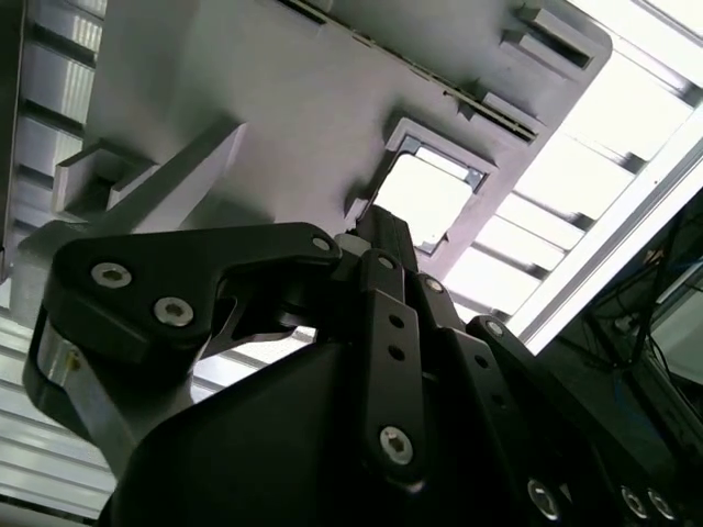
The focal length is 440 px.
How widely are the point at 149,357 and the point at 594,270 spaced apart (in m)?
0.273

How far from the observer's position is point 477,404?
0.083 metres

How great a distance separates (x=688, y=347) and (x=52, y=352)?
150.9cm

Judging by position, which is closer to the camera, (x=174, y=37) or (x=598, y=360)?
(x=174, y=37)

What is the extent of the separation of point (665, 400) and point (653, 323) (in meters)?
0.290

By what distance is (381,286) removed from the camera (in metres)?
0.111

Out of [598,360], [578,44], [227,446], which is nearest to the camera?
[227,446]

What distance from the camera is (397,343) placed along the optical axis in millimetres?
89

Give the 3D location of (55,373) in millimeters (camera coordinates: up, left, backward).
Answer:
(-21, 54, -79)

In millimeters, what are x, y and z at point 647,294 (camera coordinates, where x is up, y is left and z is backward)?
(-94, -806, -1166)

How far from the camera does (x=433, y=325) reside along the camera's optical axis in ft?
0.364

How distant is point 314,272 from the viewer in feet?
0.366

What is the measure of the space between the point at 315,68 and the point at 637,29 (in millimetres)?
151

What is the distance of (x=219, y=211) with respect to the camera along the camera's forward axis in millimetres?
250

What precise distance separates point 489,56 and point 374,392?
185 millimetres

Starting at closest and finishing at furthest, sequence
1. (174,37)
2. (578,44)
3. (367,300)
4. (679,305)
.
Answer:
(367,300), (578,44), (174,37), (679,305)

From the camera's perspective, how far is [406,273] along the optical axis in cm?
13.2

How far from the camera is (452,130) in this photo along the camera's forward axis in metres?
0.221

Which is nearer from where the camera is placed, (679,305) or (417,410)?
(417,410)

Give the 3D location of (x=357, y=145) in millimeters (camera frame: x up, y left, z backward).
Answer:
(60, -4, -228)

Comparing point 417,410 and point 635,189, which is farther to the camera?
point 635,189

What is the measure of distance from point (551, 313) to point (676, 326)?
3.753ft

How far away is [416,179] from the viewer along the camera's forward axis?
0.220 m
